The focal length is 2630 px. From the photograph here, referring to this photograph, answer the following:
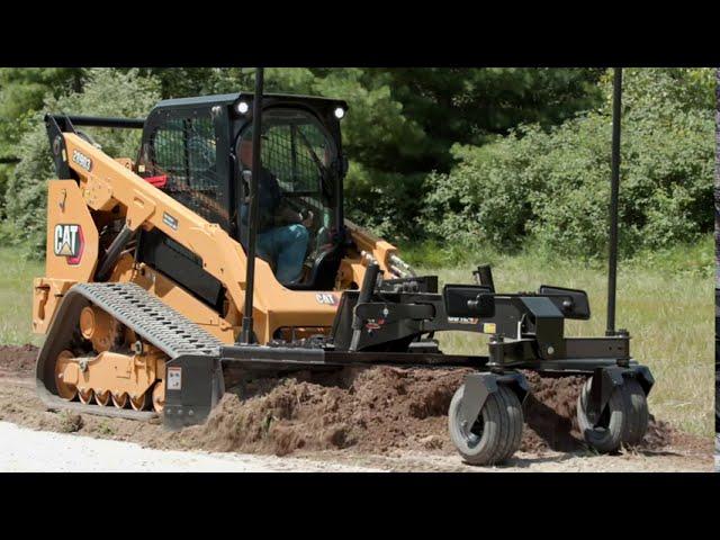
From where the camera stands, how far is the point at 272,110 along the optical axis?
2214cm

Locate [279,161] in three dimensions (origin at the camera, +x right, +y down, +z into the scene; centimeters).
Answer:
(-68, -92, 2237)

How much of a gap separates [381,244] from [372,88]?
97.4 feet

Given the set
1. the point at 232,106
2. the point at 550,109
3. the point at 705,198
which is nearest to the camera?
the point at 232,106

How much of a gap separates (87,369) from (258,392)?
4270 mm

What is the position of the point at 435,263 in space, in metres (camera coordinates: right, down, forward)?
(1.44, -0.12, 49.81)

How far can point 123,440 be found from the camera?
19.5 meters

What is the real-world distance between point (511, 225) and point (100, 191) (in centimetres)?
2820

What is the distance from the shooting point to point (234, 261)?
20.5m

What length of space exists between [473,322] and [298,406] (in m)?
1.59

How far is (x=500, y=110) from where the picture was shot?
5525cm

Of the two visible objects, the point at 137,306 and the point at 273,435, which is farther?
the point at 137,306

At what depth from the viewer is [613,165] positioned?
1894cm

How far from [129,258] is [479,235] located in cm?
2839

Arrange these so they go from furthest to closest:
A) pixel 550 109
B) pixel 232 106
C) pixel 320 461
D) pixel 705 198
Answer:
pixel 550 109 > pixel 705 198 > pixel 232 106 > pixel 320 461

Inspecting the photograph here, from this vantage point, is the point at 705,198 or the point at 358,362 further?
the point at 705,198

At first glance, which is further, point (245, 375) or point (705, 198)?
point (705, 198)

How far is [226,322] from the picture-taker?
21281mm

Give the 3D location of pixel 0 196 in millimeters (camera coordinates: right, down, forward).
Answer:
(-9458, -1939, 69250)

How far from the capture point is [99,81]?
180 feet

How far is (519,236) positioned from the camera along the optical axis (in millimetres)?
50531

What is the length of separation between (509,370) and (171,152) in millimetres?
6898

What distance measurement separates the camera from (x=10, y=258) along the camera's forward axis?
192 ft
